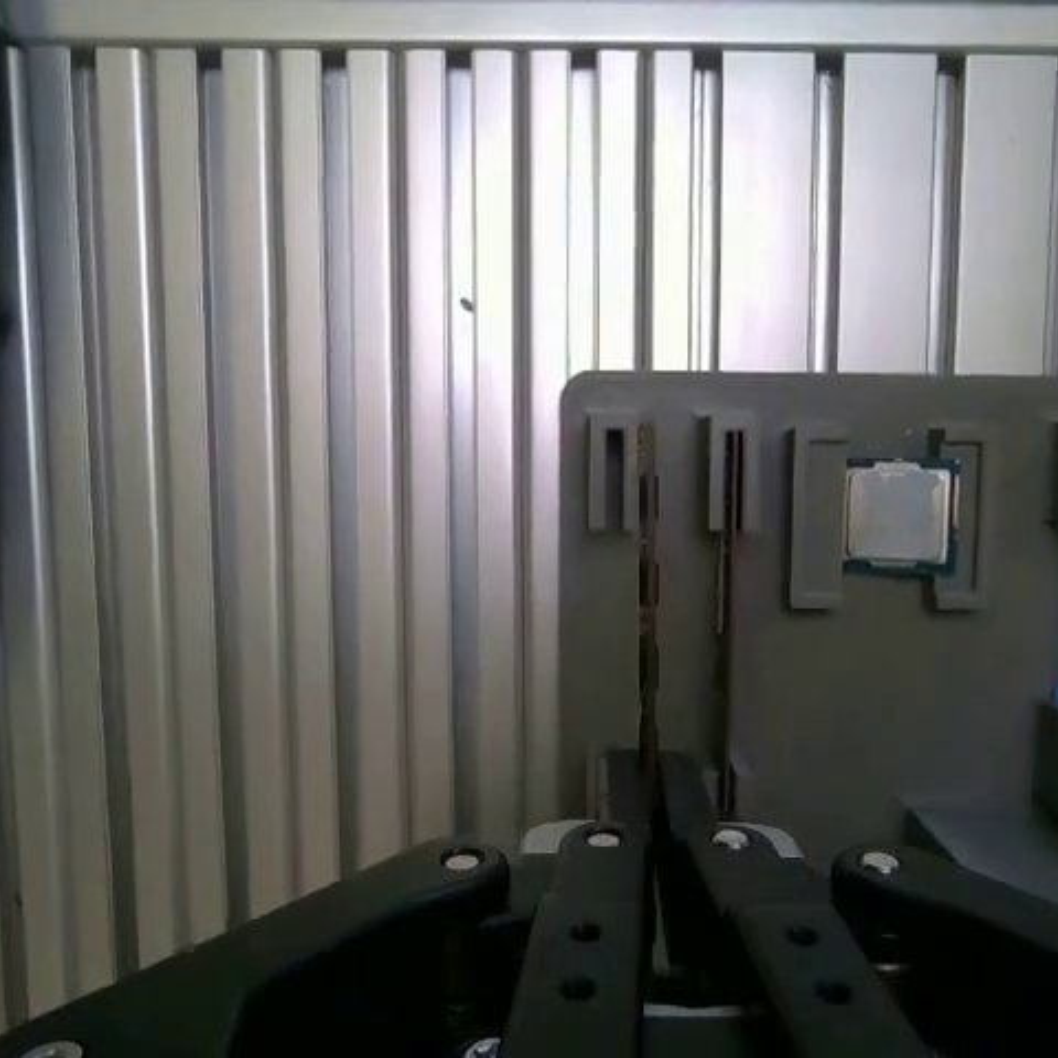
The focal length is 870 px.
will need to grip the square silver chip, how wide is it -> Approx. 3 centimetres
Work out how far the square silver chip is from the camera's viewpoint. -> Approx. 27 centimetres
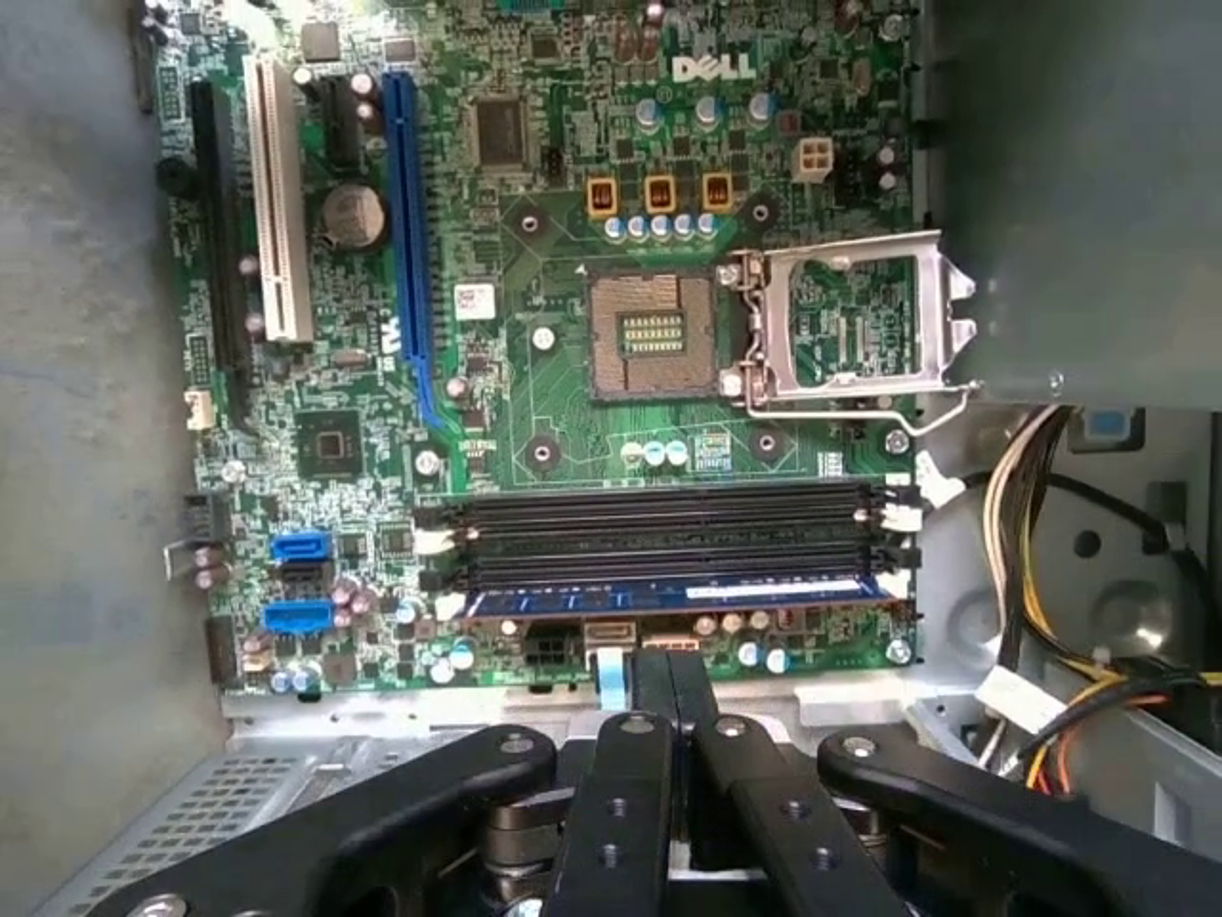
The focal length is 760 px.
Work out how far the motherboard is from the camera's viewpoint. -> Approx. 25 centimetres
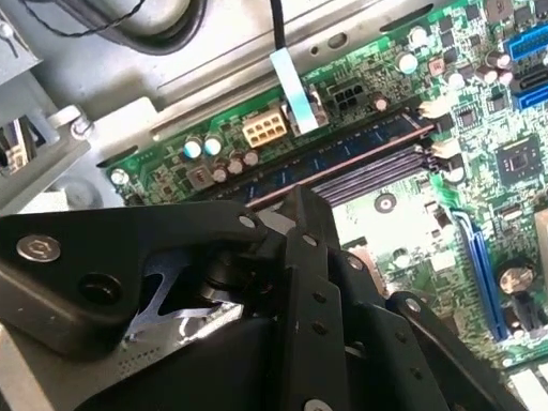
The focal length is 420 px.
Work out how far the chip located at (x=519, y=161) is from the camera's viewpoint. -> Approx. 22 centimetres
